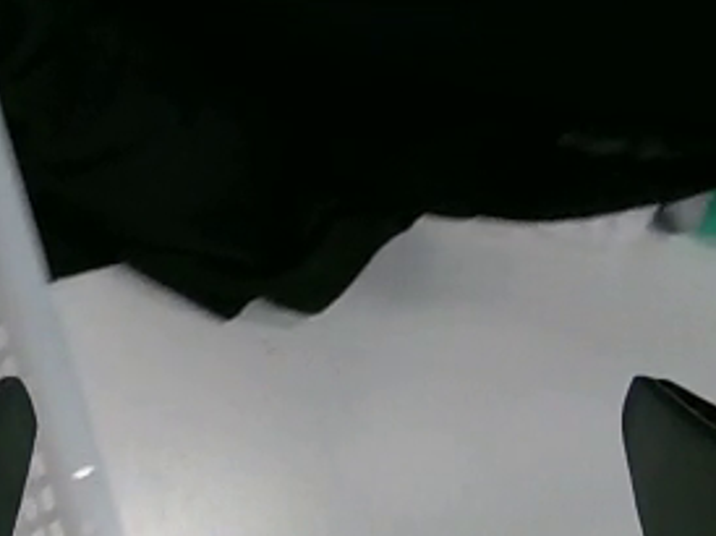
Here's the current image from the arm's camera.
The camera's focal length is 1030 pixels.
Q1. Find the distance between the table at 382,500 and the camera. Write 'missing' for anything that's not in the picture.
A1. About 45cm

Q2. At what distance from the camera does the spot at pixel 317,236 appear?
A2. About 44cm

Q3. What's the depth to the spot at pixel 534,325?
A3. About 52cm

